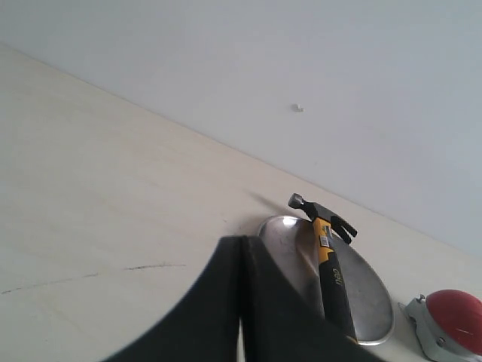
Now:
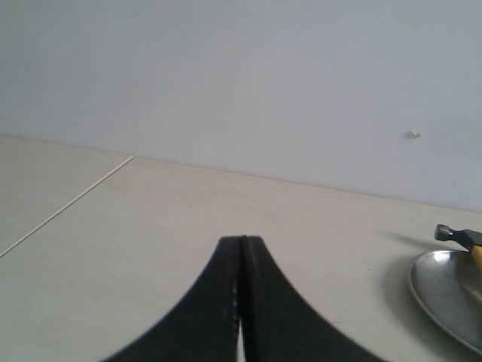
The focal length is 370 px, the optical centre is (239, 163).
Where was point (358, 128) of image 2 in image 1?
[252, 87]
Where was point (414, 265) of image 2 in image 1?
[265, 225]
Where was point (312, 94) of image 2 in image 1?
[218, 37]
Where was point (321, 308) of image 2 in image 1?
[170, 250]
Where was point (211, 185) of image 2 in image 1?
[84, 101]
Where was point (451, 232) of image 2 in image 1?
[303, 202]
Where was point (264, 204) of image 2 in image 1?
[140, 137]
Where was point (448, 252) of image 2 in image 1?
[295, 219]
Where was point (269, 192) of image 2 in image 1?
[148, 126]
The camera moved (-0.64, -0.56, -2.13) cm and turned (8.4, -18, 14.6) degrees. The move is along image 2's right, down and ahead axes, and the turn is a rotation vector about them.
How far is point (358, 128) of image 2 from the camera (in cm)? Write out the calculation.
In image 1: (252, 87)
Lens distortion: small
Corrected for the turn = (252, 87) rotated by (-8.4, 18, -14.6) degrees = (357, 123)
Parallax in y = 123 − 128 = -5 px, too small to triangulate
Estimated depth ≈ 62.8 cm
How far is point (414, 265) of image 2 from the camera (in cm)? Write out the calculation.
In image 1: (265, 225)
Lens distortion: small
Corrected for the turn = (265, 225) rotated by (-8.4, 18, -14.6) degrees = (416, 264)
Parallax in x = 416 − 414 = 2 px, too small to triangulate
Estimated depth ≈ 46.8 cm
